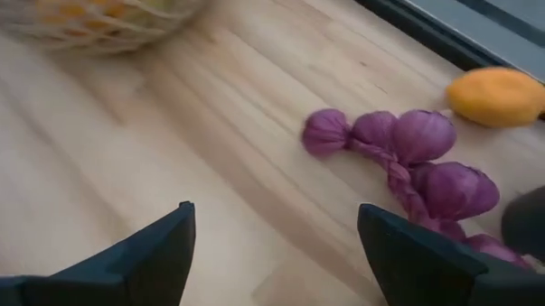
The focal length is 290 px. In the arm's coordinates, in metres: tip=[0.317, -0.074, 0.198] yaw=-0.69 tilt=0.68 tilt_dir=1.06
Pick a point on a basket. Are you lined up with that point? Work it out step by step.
Basket: pixel (86, 26)
Where the gripper would land if it went straight down: (293, 242)
Offset right in the image ≈ -0.185 m
Offset up in the image ≈ 0.196 m
Image right, in the arm's axes = (cos(yaw), sin(yaw)) = (cos(-0.69), sin(-0.69)) = (0.771, -0.637)
Image up, in the arm's axes = (-sin(yaw), cos(yaw)) = (0.637, 0.771)
Move = offset right × image right + offset up × image up = -0.185 × (0.771, -0.637) + 0.196 × (0.637, 0.771) = (-0.018, 0.269) m
Target = tip + move = (0.317, -0.074) + (-0.018, 0.269) = (0.299, 0.195) m
Length of the move = √((-0.018)² + 0.269²) = 0.270 m
Lined up (within 0.02 m)? 0.270 ≥ 0.02, so no
